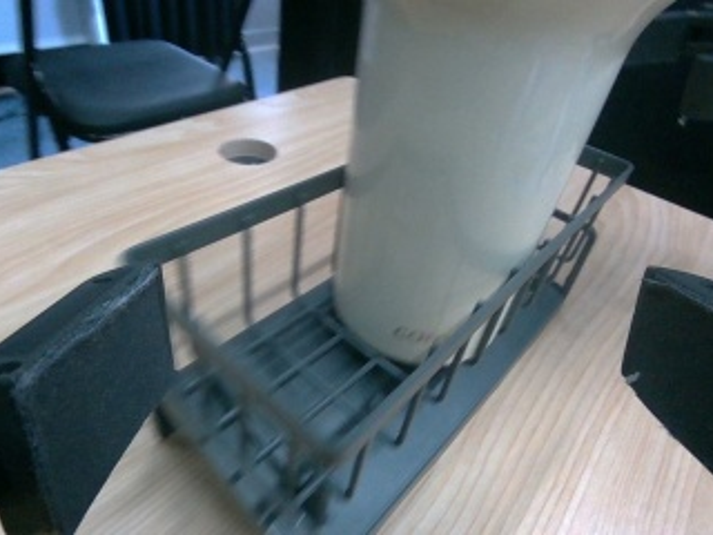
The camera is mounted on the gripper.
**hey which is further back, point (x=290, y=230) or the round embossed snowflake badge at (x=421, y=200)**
No round embossed snowflake badge visible

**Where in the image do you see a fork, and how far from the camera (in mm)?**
Fork not found

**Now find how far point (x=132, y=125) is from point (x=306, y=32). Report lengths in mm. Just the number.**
590

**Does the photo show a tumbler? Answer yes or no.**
Yes

